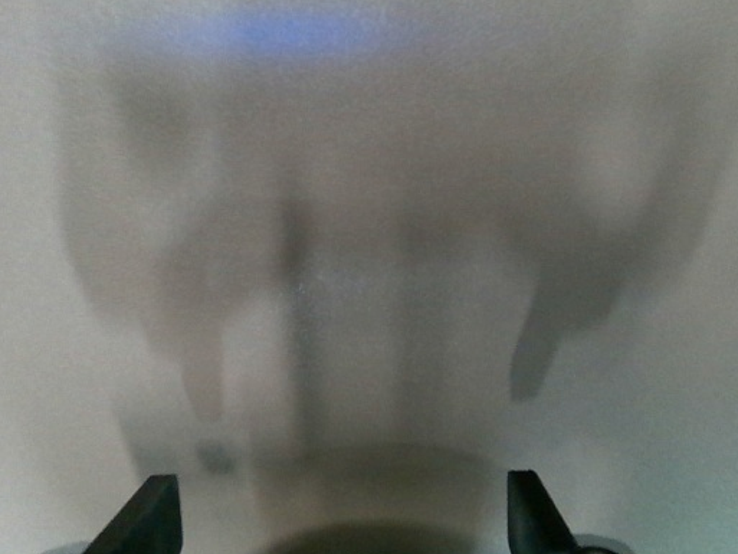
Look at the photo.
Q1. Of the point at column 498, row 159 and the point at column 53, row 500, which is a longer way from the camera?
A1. The point at column 53, row 500.

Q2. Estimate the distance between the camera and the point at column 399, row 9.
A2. About 11.2 cm.

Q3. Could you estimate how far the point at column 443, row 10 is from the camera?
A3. About 11.2 cm.

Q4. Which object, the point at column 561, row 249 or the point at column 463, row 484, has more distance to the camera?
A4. The point at column 463, row 484.

